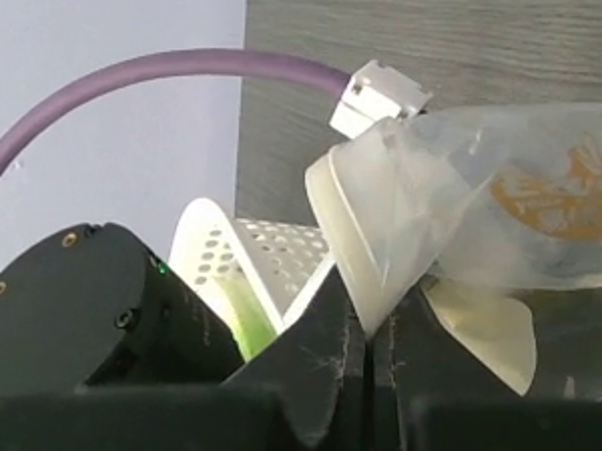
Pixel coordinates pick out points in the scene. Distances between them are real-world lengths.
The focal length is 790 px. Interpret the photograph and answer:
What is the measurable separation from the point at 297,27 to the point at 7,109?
25.3 centimetres

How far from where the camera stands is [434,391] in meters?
0.08

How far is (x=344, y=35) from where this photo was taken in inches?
18.97

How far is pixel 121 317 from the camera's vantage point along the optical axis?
21.2 centimetres

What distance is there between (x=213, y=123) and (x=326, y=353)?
2.067 ft

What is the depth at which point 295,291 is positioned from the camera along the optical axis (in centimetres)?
41.3

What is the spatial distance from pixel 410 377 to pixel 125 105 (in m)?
0.62

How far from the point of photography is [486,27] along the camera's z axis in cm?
36.0

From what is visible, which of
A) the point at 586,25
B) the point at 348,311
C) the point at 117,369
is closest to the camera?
the point at 348,311

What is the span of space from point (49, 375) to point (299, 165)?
0.36 metres

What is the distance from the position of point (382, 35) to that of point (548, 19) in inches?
5.36

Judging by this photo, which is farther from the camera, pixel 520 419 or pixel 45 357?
pixel 45 357

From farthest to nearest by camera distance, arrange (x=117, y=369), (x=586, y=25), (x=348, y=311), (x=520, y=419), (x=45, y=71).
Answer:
1. (x=45, y=71)
2. (x=586, y=25)
3. (x=117, y=369)
4. (x=348, y=311)
5. (x=520, y=419)

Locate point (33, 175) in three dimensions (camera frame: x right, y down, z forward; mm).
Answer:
(-216, -42, 664)

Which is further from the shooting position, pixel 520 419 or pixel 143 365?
pixel 143 365

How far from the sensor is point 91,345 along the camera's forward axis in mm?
207

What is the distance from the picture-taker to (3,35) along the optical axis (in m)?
0.62

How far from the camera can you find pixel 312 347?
0.10 metres

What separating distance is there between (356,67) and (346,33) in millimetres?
25

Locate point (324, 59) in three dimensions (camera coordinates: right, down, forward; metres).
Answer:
(0.016, -0.109, 0.508)

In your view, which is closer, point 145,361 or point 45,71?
point 145,361

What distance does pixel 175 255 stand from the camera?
0.53 metres

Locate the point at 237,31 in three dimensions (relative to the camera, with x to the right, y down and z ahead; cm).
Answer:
(-5.4, -17.1, 69.2)
